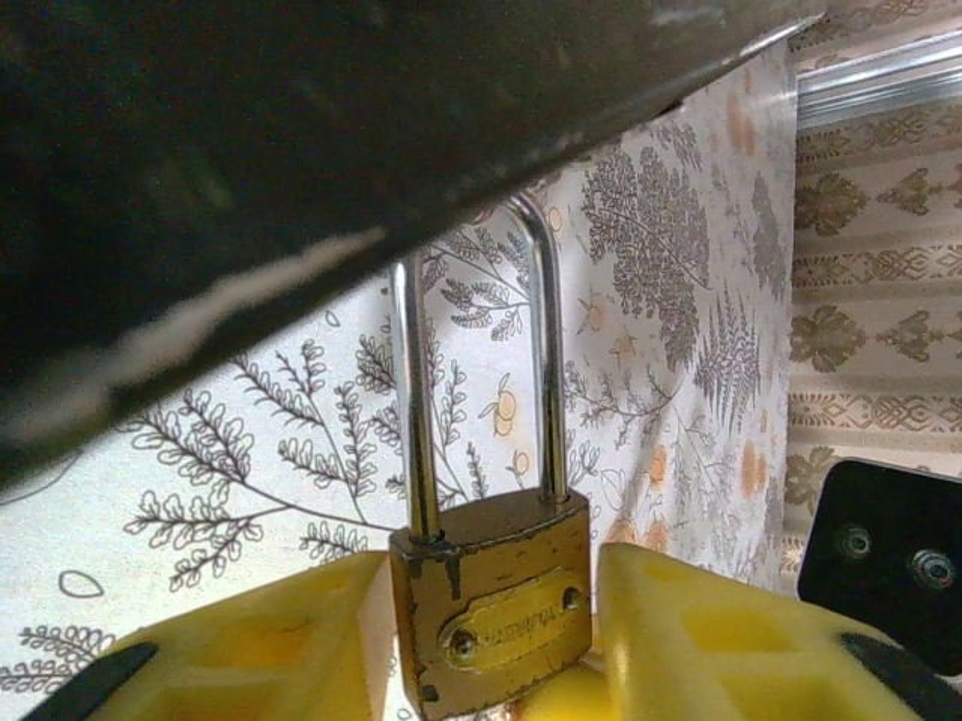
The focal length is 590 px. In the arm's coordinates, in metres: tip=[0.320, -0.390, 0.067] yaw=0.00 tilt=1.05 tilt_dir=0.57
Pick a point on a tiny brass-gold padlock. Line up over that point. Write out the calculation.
Tiny brass-gold padlock: at (489, 601)
Spot straight below the gripper: (497, 575)
Gap right in the picture ≈ -0.006 m
Gap up in the picture ≈ -0.002 m
Picture right, in the arm's axes = (cos(yaw), sin(yaw)) = (cos(0.00), sin(0.00)) = (1.000, 0.000)
Picture up, in the arm's axes = (-sin(yaw), cos(yaw)) = (0.000, 1.000)
Move = gap right * picture right + gap up * picture up = -0.006 * (1.000, 0.000) + (-0.002) * (0.000, 1.000) = (-0.006, -0.002) m
Target = tip + move = (0.320, -0.390) + (-0.006, -0.002) = (0.314, -0.392) m
Length of the move = sqrt((-0.006)^2 + (-0.002)^2) = 0.006 m
Lined up before moving (within 0.02 m)? 0.006 < 0.02, so yes
